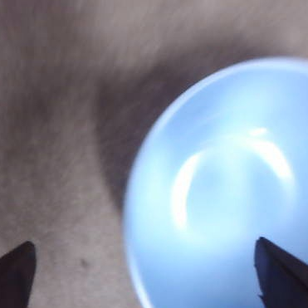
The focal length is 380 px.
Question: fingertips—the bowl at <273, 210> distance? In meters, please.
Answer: It measures 0.111 metres.

